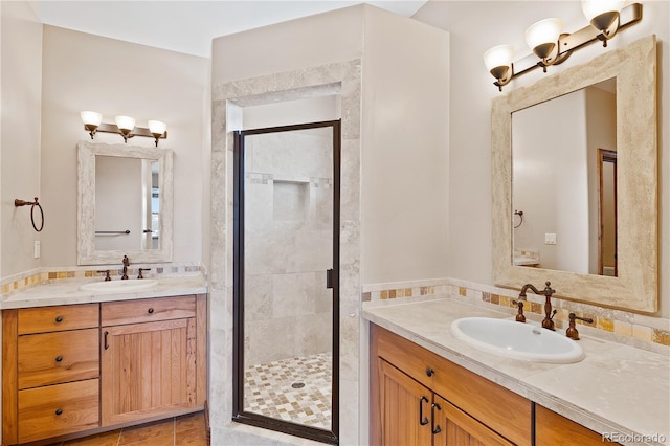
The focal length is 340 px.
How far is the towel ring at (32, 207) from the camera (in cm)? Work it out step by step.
Opposite edges: (14, 199), (41, 231)
Actual size ~ 28.4 cm
Size in the image = sqrt((41 - 14)**2 + (231 - 199)**2) = 42 px
Depth = focal length * actual size / size in the image = 340 * 28.4 / 42 = 229.9 cm
